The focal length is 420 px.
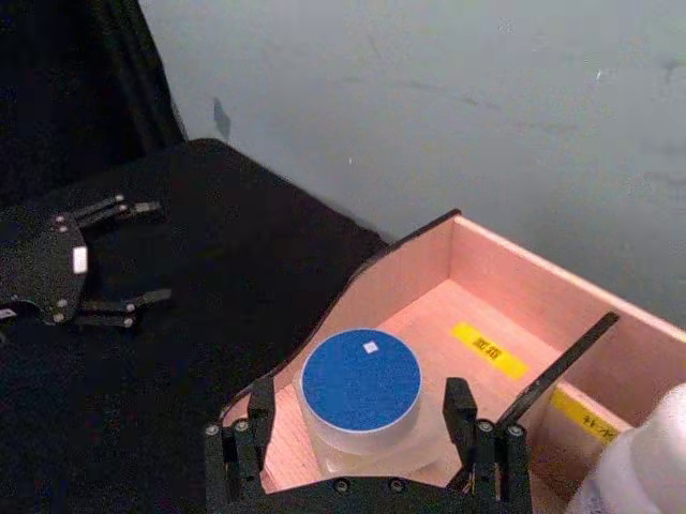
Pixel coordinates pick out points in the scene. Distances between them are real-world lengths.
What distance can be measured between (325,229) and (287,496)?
0.422 m

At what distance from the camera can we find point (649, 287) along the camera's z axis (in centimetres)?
27.7

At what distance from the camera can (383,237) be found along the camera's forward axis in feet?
1.639

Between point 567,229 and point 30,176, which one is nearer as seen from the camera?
point 567,229

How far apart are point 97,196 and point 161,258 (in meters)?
0.240

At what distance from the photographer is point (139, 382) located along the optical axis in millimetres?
366

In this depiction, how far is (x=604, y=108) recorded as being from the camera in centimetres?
24.5

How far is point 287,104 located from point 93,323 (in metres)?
0.356

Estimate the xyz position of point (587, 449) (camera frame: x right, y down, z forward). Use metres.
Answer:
(0.112, 0.087, 0.189)

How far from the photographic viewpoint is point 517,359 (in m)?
0.250

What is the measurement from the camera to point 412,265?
0.270 meters

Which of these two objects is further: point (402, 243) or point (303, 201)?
point (303, 201)

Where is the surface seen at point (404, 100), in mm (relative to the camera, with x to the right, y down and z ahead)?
(56, -137, 366)

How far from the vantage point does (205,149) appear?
734 millimetres

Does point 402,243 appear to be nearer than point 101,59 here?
Yes

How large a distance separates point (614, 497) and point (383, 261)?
0.505ft

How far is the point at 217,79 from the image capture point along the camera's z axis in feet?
2.112
